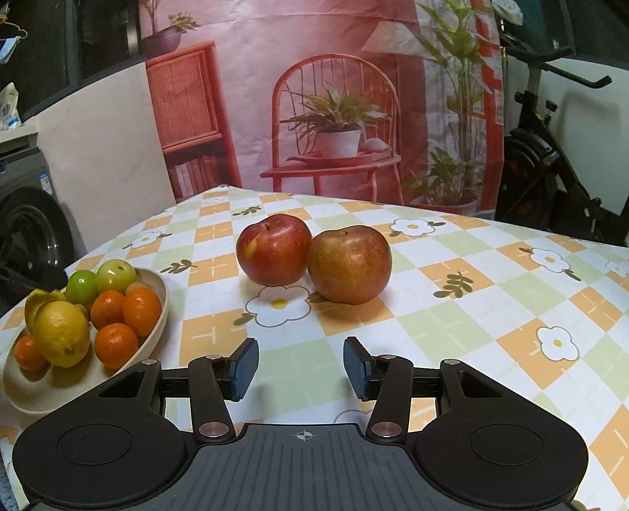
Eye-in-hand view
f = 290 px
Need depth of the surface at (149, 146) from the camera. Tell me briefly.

95.5 cm.

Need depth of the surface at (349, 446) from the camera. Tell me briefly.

5.1 cm.

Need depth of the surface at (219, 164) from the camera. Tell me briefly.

78.8 cm.

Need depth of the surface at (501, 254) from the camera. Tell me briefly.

26.8 cm.

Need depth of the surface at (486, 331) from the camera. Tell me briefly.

18.3 cm.

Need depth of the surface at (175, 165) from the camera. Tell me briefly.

76.0 cm.

